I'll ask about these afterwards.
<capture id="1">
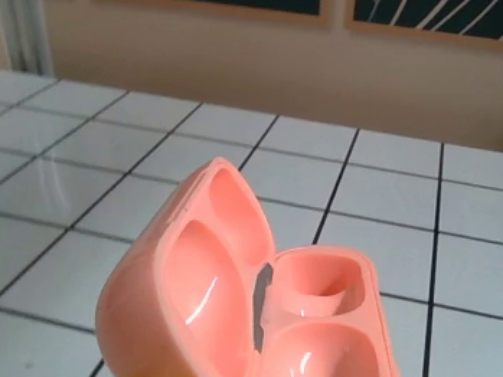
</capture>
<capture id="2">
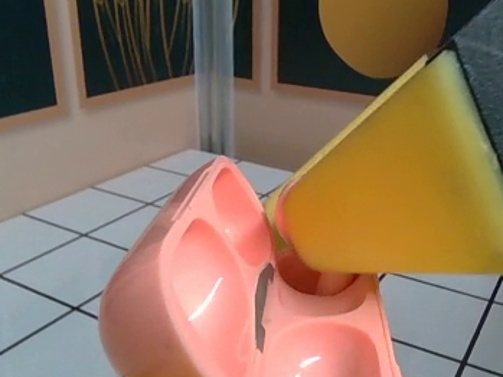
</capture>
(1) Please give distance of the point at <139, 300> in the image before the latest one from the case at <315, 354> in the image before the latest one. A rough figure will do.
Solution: 3 centimetres
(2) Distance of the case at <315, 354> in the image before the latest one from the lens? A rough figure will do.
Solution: 8 centimetres
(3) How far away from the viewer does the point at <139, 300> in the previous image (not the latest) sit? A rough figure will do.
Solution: 6 centimetres
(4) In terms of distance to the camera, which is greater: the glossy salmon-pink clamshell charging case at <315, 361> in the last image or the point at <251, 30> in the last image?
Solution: the point at <251, 30> in the last image
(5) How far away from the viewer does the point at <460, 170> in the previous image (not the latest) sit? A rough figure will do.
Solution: 60 centimetres
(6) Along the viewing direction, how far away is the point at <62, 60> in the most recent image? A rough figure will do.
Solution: 67 centimetres
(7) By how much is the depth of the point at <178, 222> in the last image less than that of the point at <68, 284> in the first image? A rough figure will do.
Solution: 36 centimetres
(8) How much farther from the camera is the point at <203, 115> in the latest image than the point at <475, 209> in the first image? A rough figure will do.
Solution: 37 centimetres
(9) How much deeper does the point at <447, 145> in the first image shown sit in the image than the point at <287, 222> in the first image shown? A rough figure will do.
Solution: 14 centimetres
